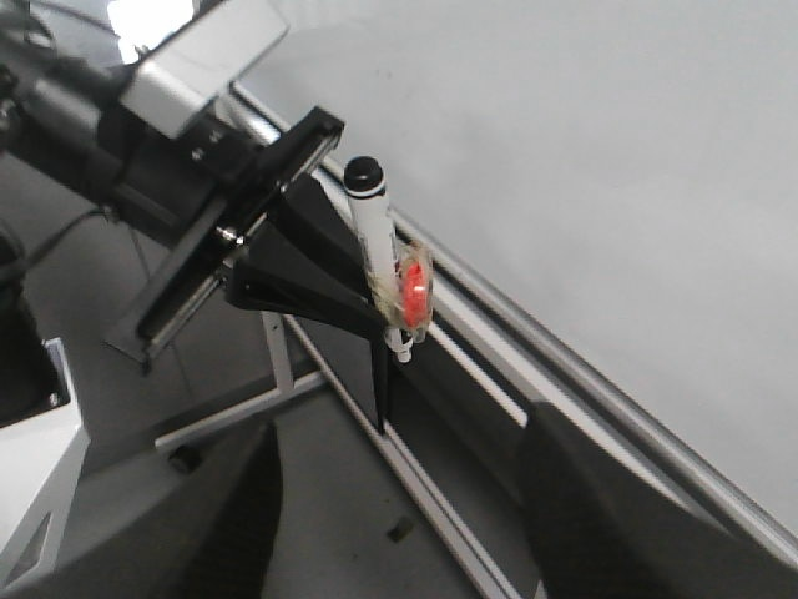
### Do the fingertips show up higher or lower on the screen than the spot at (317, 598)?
higher

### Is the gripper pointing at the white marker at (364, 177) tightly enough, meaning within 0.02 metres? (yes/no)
no

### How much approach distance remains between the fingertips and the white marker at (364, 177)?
approximately 104 millimetres

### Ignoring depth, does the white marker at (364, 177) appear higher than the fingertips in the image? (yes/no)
yes

